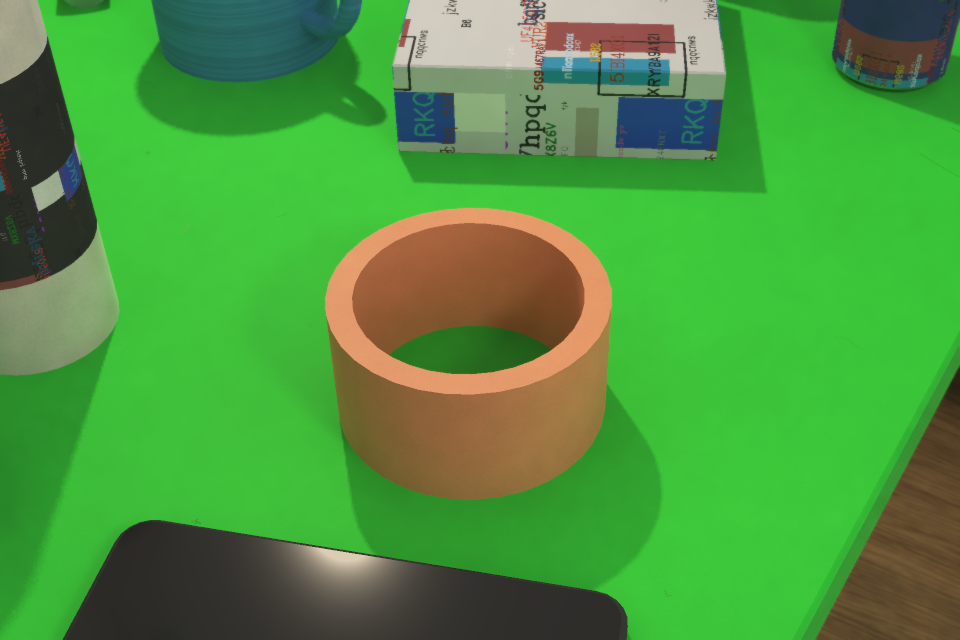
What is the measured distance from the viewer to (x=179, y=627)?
37.5 cm

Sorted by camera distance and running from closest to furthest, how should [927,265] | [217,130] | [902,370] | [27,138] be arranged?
[27,138] → [902,370] → [927,265] → [217,130]

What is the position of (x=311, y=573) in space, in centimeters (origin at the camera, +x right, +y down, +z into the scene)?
(-5.1, 7.6, 38.9)

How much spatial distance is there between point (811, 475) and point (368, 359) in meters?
0.150

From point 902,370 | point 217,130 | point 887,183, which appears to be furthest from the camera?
point 217,130

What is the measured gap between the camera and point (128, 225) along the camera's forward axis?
53.4 cm

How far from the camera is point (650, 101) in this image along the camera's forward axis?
0.543 metres

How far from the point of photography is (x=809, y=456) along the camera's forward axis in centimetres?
43.1

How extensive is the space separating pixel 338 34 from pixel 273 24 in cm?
3.1

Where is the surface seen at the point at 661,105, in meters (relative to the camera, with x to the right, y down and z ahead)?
(0.076, -0.090, 0.544)

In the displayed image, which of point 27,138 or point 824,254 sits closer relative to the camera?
point 27,138

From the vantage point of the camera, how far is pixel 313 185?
55.3cm

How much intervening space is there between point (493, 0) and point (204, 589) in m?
0.310

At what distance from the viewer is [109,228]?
53.3 centimetres

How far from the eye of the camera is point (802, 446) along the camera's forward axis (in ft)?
1.427

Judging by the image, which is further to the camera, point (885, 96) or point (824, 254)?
point (885, 96)

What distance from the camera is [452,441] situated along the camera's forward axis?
40.2 centimetres

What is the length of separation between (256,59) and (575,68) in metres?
0.164

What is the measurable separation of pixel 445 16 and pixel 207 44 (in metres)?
0.117

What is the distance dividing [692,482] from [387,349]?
121mm

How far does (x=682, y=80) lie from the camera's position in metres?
0.535

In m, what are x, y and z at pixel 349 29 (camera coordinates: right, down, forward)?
(-0.060, -0.133, 0.595)
